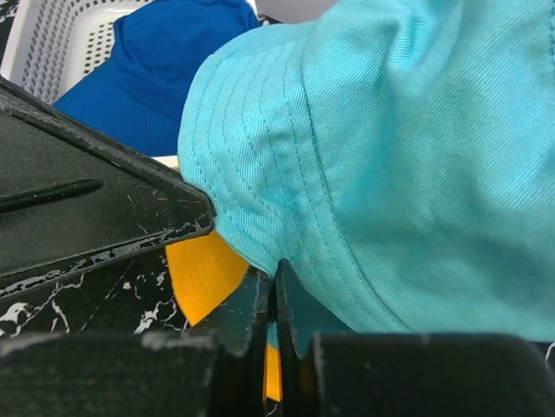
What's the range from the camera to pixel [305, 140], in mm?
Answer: Somewhere near 123 millimetres.
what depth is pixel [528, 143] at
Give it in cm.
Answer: Approximately 8.9 centimetres.
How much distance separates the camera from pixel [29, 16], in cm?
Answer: 38.9 centimetres, roughly.
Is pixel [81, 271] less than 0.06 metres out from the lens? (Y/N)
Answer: N
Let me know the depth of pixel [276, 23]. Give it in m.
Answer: I'd say 0.577 metres.
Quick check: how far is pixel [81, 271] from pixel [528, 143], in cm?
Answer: I'd say 12.1 centimetres.
